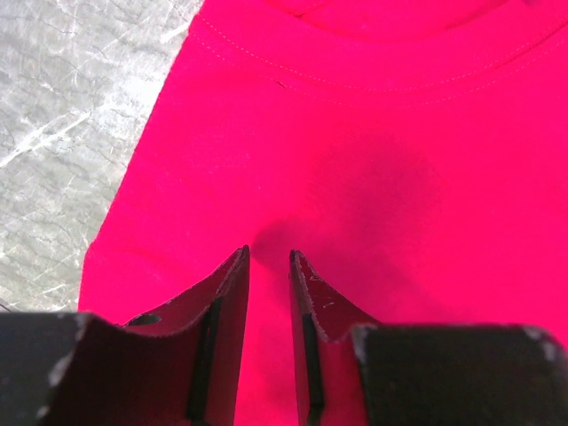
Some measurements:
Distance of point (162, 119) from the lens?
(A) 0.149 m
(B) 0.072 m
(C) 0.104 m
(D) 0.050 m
(A)
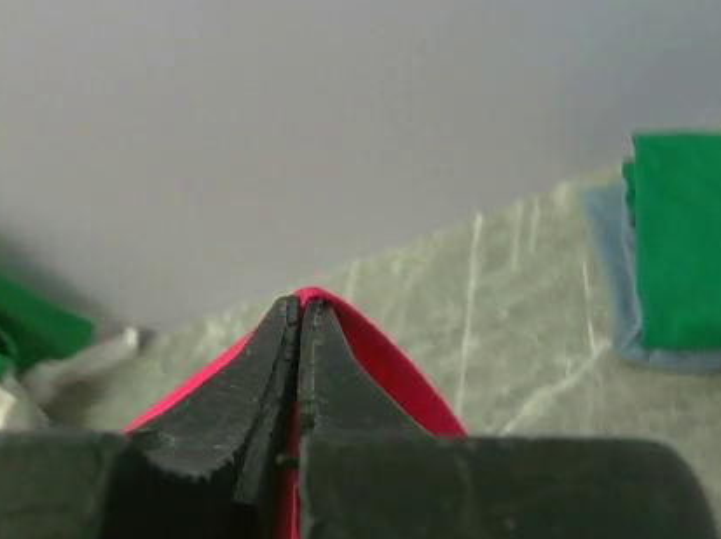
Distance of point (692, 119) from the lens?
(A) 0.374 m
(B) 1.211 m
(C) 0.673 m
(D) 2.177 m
(C)
